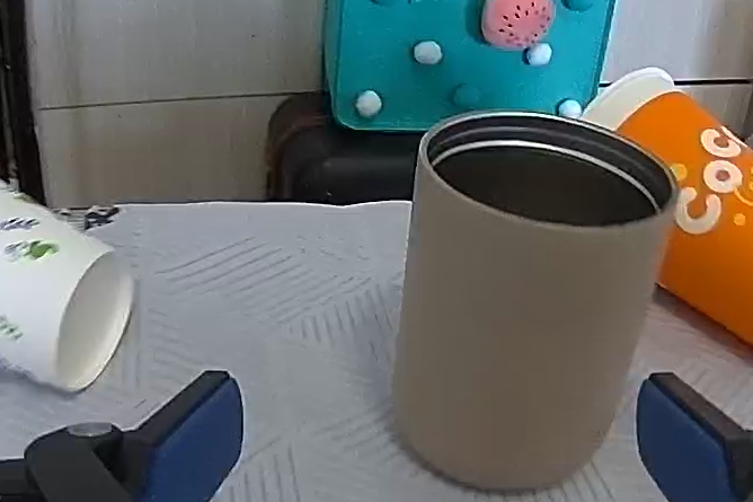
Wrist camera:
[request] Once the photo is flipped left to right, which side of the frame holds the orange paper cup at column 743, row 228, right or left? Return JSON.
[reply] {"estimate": "left"}
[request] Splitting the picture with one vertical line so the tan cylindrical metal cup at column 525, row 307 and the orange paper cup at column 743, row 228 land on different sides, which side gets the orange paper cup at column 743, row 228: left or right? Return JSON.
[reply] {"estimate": "right"}
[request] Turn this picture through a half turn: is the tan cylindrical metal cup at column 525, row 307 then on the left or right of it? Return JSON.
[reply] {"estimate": "left"}
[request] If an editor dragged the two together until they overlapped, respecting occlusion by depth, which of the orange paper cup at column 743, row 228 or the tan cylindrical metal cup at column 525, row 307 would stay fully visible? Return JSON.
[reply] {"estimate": "the tan cylindrical metal cup"}
